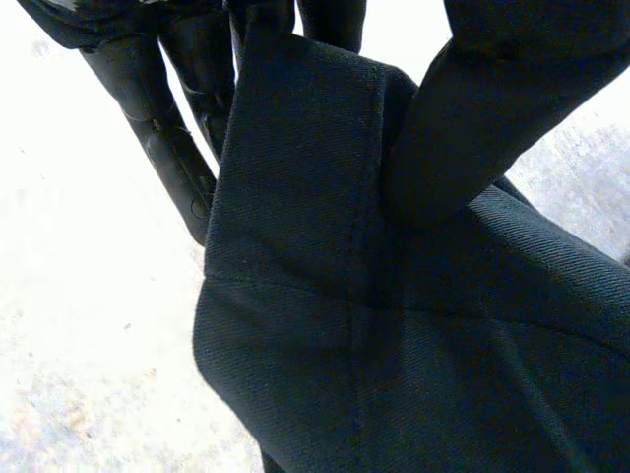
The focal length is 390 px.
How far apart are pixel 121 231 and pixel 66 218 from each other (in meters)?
0.087

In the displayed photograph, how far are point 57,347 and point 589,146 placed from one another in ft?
5.315

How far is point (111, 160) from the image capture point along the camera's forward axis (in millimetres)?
704

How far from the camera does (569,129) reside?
4.351ft

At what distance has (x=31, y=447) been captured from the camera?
1.737 ft

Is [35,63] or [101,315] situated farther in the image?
[35,63]

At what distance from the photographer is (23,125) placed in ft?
2.188

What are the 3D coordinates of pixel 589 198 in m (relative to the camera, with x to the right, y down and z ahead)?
(0.873, -0.132, 1.224)

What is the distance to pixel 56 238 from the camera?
0.628m

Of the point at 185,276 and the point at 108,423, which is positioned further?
the point at 185,276

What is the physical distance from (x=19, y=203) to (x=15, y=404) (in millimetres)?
309

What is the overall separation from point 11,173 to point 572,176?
4.792ft

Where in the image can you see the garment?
(296, 197)

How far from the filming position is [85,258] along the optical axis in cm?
63.4

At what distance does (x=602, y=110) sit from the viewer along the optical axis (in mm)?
1463

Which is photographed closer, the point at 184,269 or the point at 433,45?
the point at 184,269

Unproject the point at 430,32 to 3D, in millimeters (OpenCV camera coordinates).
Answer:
(342, -620, 1145)

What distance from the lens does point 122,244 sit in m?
0.663
